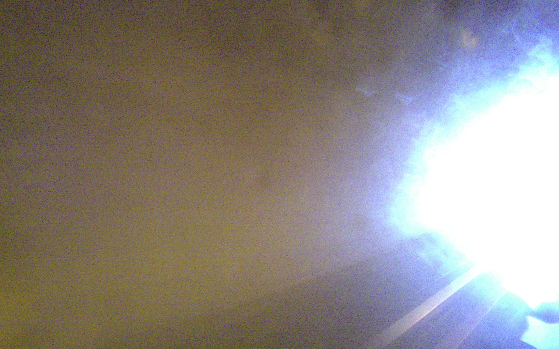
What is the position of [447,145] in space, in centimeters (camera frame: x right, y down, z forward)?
(418, -61, 705)

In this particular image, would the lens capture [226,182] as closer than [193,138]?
No

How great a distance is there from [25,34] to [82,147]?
80 centimetres

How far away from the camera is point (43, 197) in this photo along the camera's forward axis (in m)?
2.05

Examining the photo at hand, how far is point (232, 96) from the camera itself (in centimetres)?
305

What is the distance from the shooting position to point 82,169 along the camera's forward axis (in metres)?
2.20

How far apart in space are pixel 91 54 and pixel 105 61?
0.35 feet

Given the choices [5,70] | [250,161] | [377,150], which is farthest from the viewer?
[377,150]

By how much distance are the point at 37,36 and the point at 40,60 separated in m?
0.15

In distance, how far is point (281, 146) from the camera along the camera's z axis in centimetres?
354

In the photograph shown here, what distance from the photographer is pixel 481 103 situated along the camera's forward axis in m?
8.25

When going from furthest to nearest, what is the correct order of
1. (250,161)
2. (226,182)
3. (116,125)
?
(250,161)
(226,182)
(116,125)

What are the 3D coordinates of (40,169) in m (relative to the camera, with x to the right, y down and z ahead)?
(-1.68, -0.01, 2.06)

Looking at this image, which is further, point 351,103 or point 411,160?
point 411,160

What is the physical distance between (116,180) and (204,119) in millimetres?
968

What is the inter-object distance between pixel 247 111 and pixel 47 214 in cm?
197

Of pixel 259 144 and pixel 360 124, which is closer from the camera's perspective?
pixel 259 144

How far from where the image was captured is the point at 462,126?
7602 millimetres

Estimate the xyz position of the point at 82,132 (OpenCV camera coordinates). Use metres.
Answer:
(-1.49, -0.29, 2.22)

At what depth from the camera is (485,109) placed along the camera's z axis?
28.4 feet

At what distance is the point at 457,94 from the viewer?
23.4 feet

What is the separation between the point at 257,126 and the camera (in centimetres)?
327

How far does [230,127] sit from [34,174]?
1.67 meters
